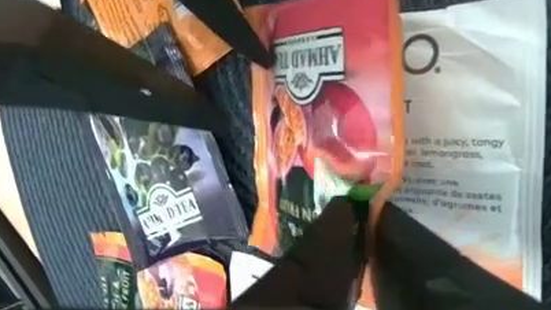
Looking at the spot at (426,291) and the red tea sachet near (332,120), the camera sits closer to the spot at (426,291).
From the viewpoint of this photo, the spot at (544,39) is 88mm away.
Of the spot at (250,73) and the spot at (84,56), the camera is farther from the spot at (250,73).
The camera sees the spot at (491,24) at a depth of 93mm.
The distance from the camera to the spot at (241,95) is 143mm.
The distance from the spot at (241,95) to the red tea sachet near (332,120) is 42mm.
